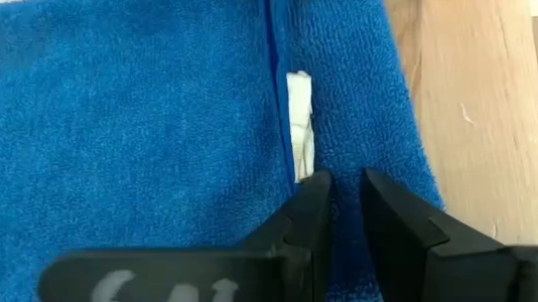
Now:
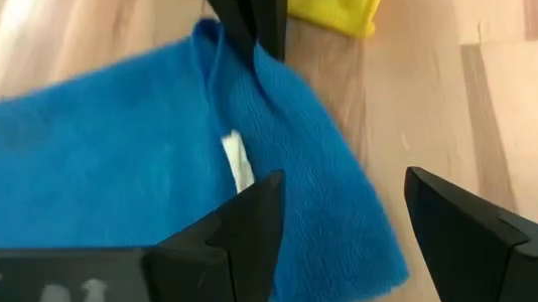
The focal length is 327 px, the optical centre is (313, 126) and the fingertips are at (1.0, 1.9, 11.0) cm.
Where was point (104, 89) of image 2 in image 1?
[115, 7]
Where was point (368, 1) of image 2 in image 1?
out of view
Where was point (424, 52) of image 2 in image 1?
[492, 19]
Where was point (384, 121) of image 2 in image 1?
[443, 89]
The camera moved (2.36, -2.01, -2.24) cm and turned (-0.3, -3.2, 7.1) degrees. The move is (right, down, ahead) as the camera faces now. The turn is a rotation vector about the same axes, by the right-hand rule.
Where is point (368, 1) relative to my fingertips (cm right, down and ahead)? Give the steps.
Match in image 1: out of view, so can't triangulate
Estimated depth: about 16.1 cm
Right of the camera = (x - centre x) * depth / focal length = (368 - 313) * 16.1 / 327 = 2.7 cm
Down from the camera = (y - centre y) * depth / focal length = (1 - 126) * 16.1 / 327 = -6.2 cm
From the fingertips = (right, down, depth) - fingertips = (2.7, -6.2, 16.1) - (1.0, 1.9, 11.0) = (1.7, -8.1, 5.1) cm
Between the fingers? no
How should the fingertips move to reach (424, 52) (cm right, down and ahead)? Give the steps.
Match in image 1: (492, 19)
Lens distortion: small
With the camera's turn undone = (492, 19) rotated by (0.3, 3.2, -7.1) degrees = (501, -10)
Parallax in x = 501 - 424 = 77 px
Pixels from centre = 501 - 313 = 188 px
Depth = (focal length * move right - pixels from centre * move ahead) / parallax = (327 * 2.36 - 188 * (-2.24)) / 77 = (771.72 - (-421.12)) / 77 = 1192.84 / 77 = 15.5 cm
Right of the camera = (x - centre x) * depth / focal length = (424 - 313) * 15.5 / 327 = 5.3 cm
Down from the camera = (y - centre y) * depth / focal length = (52 - 126) * 15.5 / 327 = -3.5 cm
From the fingertips = (right, down, depth) - fingertips = (5.3, -3.5, 15.5) - (1.0, 1.9, 11.0) = (4.3, -5.4, 4.5) cm
Between the fingers? no
